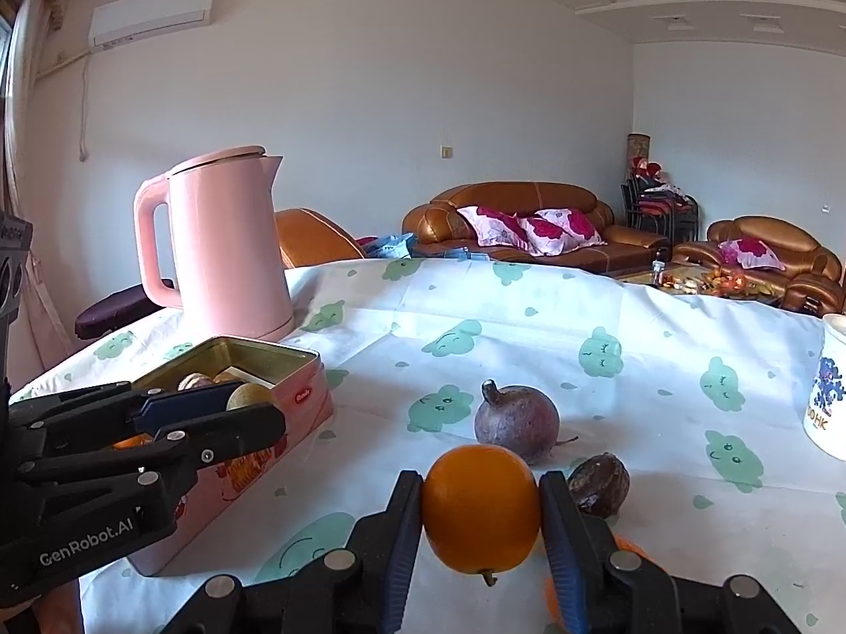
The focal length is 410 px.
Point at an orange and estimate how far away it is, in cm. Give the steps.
Pixel: (479, 493)
Endpoints: (423, 485), (537, 534)
Size in pixels = √((537 - 423)² + (534 - 485)²) = 124 px
Actual size ≈ 3.5 cm
Depth = focal length · actual size / size in pixels = 410 · 3.5 / 124 = 11.6 cm
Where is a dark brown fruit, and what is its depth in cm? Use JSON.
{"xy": [600, 481], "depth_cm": 19.2}
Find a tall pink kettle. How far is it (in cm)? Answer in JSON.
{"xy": [232, 290], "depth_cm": 37.9}
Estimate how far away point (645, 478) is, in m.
0.233
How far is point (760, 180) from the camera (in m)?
2.925
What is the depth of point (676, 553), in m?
0.180
